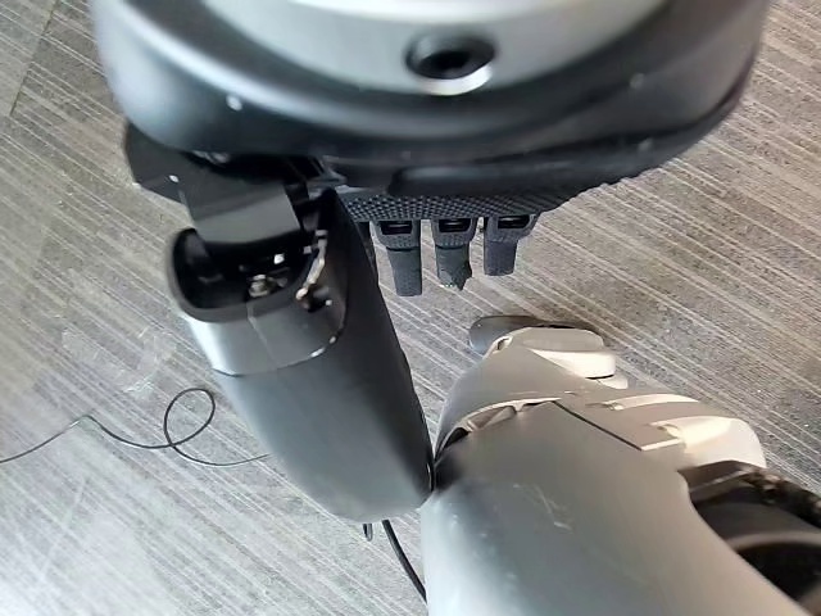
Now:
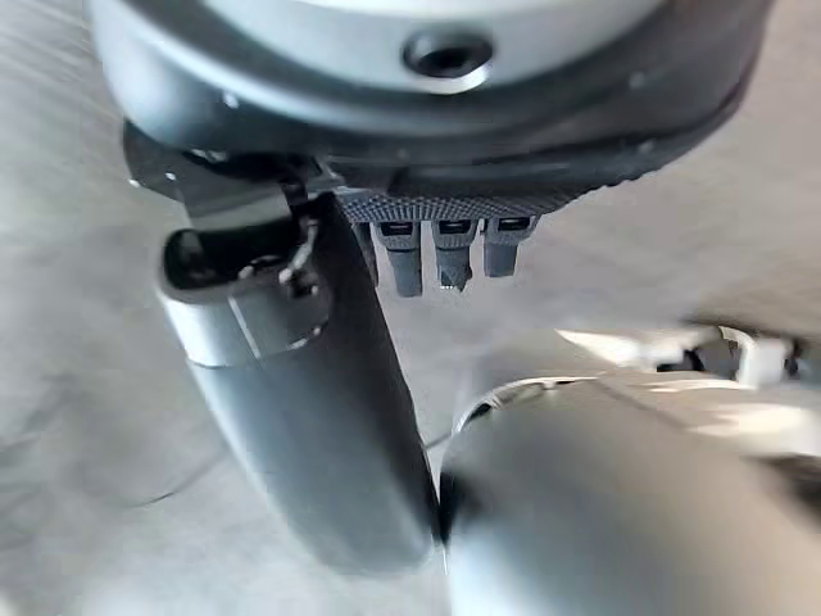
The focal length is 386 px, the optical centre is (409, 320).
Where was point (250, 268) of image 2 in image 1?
on the gripper
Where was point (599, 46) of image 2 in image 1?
on the gripper
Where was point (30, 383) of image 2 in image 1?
out of view
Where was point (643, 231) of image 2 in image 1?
hidden
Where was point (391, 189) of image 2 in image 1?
on the gripper
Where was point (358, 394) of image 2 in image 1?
on the gripper
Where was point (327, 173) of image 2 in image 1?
on the gripper
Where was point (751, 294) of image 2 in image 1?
[528, 289]
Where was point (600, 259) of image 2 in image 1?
hidden
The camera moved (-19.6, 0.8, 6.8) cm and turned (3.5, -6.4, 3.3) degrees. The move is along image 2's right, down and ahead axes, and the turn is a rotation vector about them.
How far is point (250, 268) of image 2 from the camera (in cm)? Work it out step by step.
In image 1: it moves with the camera, so can't triangulate
Depth ≈ 6.4 cm
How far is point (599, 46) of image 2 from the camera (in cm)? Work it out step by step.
In image 1: it moves with the camera, so can't triangulate
Depth ≈ 4.4 cm
